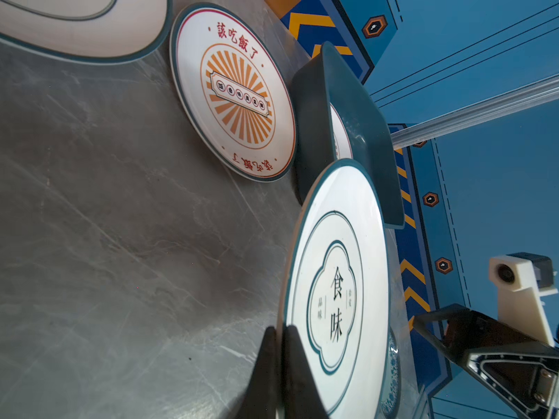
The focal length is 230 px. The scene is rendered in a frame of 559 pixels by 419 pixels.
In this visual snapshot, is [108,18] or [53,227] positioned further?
[108,18]

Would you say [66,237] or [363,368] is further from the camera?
[363,368]

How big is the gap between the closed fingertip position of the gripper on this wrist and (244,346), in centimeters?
15.1

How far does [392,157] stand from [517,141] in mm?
404

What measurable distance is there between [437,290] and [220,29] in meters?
0.83

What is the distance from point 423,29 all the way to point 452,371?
32.47 inches

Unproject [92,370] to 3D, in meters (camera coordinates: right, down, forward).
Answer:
(-0.109, 0.088, 0.139)

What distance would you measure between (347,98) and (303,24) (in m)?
0.15

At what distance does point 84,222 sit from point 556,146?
965 millimetres

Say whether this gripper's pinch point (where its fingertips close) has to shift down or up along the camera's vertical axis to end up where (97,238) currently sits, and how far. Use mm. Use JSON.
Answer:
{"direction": "up", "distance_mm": 32}

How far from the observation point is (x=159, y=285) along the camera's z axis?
6.89 inches

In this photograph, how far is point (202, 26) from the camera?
23.7 cm

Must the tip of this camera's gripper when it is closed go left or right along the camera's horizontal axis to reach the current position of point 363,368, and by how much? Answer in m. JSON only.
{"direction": "right", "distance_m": 0.066}

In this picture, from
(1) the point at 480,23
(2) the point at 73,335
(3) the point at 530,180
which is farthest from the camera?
(3) the point at 530,180

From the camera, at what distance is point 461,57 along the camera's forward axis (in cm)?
52.7

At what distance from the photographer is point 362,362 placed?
7.34 inches

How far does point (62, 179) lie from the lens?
142 mm

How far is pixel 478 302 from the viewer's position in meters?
0.66

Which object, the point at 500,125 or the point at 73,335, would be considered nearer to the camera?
the point at 73,335

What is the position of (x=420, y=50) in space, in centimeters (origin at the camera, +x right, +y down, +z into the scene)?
(30.8, -32.6, 50.5)

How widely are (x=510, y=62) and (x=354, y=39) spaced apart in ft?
1.30

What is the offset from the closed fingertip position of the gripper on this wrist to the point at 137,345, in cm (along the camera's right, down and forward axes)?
(-9.4, 3.5, 6.3)

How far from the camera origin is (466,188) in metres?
0.71

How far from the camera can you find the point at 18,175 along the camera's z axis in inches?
5.04

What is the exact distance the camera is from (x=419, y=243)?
0.77 metres

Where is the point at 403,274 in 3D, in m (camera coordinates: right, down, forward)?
(0.415, 0.202, 0.786)

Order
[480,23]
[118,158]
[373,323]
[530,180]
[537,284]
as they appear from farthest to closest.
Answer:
[530,180]
[480,23]
[537,284]
[373,323]
[118,158]
